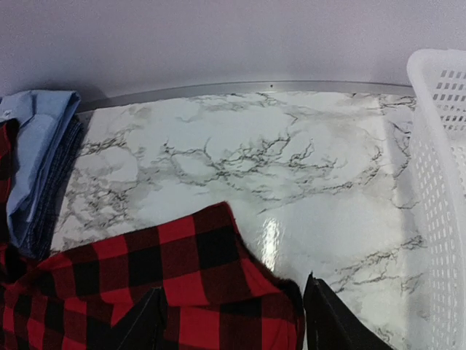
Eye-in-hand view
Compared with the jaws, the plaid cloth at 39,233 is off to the left.
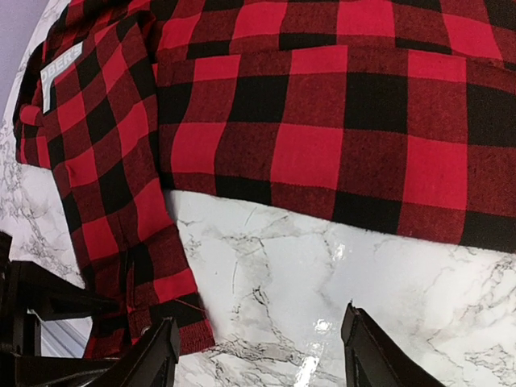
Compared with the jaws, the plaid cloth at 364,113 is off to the right.
